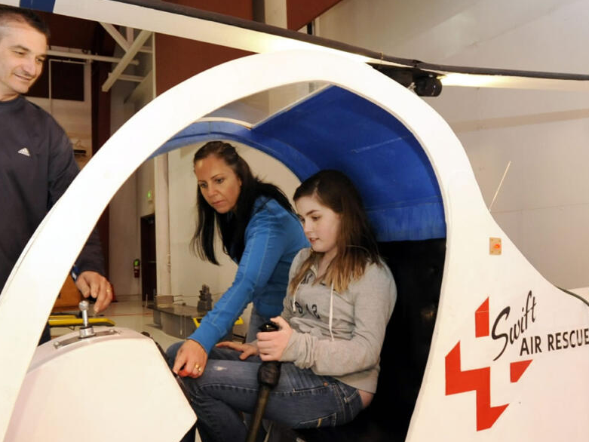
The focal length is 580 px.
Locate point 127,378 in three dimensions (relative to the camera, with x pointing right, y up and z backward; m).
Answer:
(-0.33, -0.31, -1.15)

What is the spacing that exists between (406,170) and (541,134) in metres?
2.00

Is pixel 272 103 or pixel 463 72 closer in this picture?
pixel 463 72

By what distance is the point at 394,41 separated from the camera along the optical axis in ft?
15.0

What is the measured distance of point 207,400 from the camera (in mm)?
1609

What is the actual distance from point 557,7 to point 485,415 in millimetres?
2649

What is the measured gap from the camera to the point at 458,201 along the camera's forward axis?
4.69 feet

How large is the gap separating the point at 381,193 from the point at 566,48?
78.5 inches

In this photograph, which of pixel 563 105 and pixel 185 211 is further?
pixel 185 211

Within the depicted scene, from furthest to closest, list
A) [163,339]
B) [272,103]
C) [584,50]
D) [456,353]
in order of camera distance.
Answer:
1. [163,339]
2. [584,50]
3. [272,103]
4. [456,353]

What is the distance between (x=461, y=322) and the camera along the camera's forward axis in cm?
142

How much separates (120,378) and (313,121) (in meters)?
0.97

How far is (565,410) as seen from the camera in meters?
1.66

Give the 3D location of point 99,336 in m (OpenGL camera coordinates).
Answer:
(-0.40, -0.24, -1.21)

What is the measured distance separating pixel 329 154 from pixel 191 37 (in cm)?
72

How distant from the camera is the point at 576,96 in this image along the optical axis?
315 centimetres

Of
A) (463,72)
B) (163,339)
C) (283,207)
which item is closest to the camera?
(463,72)

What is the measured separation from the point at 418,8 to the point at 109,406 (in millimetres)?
3911

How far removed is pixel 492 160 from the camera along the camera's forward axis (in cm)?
365

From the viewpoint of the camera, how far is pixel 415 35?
4312 millimetres

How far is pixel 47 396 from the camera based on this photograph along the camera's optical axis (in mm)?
1092

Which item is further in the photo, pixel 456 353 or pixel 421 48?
pixel 421 48

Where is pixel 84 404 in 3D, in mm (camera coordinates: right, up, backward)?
(-403, -355, -1117)
